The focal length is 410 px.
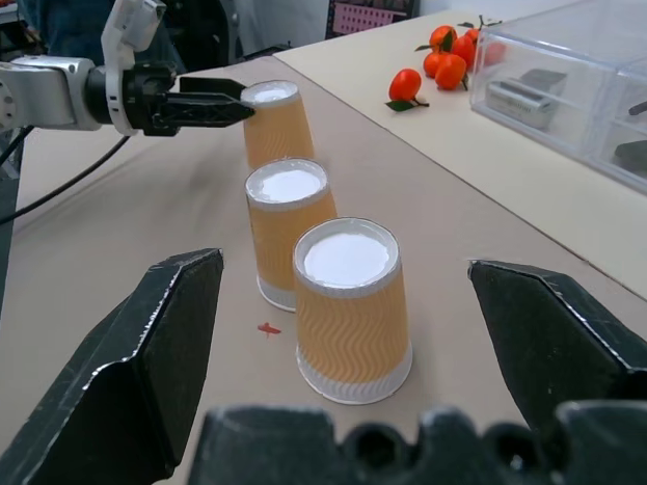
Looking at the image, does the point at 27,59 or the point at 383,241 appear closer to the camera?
the point at 383,241

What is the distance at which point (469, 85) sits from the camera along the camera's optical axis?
560mm

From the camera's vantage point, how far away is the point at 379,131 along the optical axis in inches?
19.04

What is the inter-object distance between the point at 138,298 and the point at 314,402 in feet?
0.61

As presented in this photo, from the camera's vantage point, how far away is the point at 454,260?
313 millimetres

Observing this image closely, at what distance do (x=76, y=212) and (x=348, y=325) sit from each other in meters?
0.32

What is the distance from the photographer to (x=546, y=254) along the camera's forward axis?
1.023 ft

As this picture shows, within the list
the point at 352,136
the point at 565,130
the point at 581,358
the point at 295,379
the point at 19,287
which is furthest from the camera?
the point at 352,136

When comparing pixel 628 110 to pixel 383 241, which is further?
pixel 628 110

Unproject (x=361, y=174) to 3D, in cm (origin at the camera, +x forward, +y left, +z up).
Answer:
(41.5, -3.9, 6.8)

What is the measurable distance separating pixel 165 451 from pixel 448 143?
0.44 m

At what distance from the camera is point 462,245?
326 millimetres

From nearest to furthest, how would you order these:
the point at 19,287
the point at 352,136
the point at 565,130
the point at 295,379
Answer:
the point at 295,379 → the point at 19,287 → the point at 565,130 → the point at 352,136

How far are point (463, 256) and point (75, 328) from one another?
28.7 cm

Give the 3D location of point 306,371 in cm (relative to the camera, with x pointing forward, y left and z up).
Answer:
(24.1, 1.0, -7.5)

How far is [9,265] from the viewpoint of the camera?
13.26 inches

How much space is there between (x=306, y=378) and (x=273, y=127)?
0.722 feet

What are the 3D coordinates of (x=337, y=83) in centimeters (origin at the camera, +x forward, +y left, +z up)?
(60.7, -2.0, 23.5)

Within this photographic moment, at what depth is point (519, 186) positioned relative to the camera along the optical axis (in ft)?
1.26

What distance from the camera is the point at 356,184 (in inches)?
15.83

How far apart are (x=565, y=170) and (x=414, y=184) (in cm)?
14.8

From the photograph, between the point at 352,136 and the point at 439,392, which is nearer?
the point at 439,392

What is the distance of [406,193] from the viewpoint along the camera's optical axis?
0.39 meters
